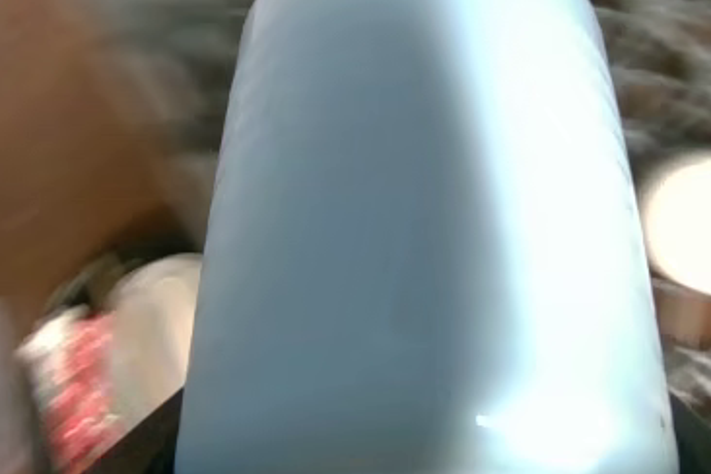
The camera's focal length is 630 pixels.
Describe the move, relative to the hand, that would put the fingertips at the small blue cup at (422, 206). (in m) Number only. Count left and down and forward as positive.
[-0.002, -0.037, -0.004]
